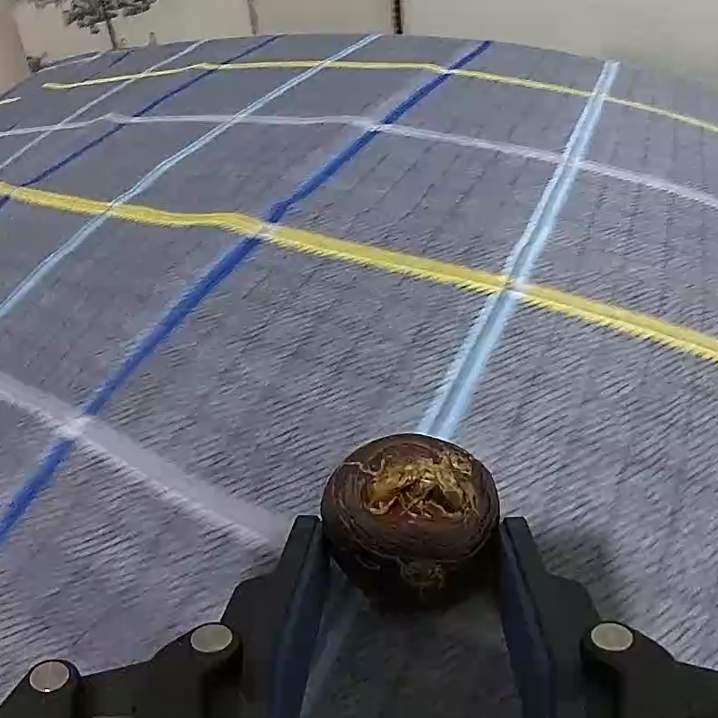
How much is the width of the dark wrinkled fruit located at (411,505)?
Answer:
~1.4 inches
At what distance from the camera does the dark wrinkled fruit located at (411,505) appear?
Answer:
~4.3 inches
